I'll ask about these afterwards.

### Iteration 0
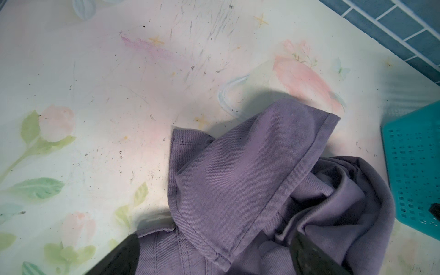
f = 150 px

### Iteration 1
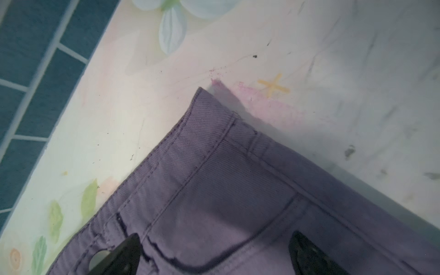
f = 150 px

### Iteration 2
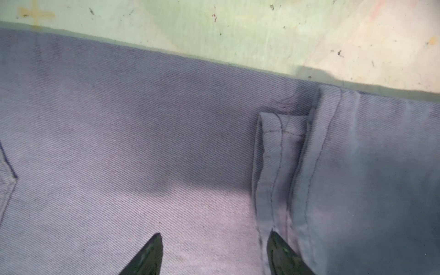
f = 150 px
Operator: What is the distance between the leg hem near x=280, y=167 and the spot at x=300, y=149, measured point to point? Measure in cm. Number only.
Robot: 1.8
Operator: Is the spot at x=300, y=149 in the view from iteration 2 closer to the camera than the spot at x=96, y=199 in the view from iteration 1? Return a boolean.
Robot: true
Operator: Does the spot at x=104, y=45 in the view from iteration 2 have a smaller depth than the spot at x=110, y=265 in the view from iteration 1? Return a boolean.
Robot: false
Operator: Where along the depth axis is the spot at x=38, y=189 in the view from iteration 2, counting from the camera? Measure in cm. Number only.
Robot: 12.5
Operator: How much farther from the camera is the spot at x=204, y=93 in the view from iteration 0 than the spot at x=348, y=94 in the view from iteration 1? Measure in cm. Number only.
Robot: 14.7
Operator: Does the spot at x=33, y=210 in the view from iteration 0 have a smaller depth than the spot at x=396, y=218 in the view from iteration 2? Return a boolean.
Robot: false
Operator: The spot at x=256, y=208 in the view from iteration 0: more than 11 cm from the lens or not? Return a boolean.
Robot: true
